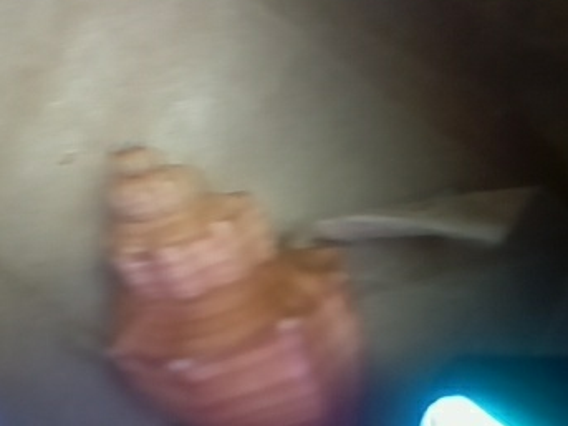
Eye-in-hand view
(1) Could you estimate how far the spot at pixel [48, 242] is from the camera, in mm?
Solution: 84 mm
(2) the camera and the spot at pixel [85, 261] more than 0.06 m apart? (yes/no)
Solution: yes
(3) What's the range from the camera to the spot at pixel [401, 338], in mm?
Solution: 101 mm
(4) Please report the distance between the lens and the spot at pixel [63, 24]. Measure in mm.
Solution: 86 mm
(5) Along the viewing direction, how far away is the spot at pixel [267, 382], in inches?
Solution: 2.7 in
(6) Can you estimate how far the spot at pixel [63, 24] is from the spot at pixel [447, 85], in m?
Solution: 0.069 m
